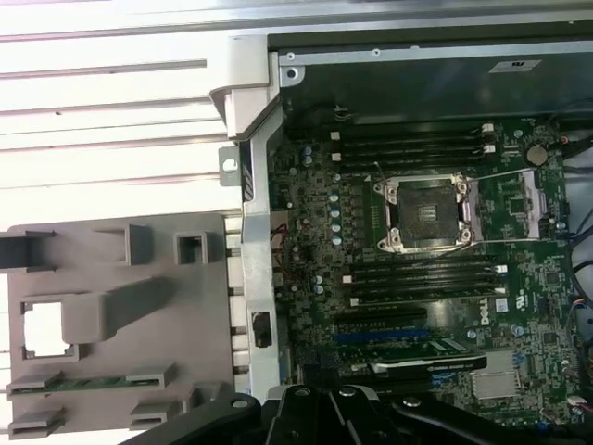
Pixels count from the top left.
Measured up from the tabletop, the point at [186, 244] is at 0.024 m.
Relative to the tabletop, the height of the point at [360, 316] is 0.015 m.
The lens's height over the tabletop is 0.371 m.
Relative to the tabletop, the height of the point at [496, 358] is 0.016 m.
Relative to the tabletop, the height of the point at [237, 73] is 0.167 m.
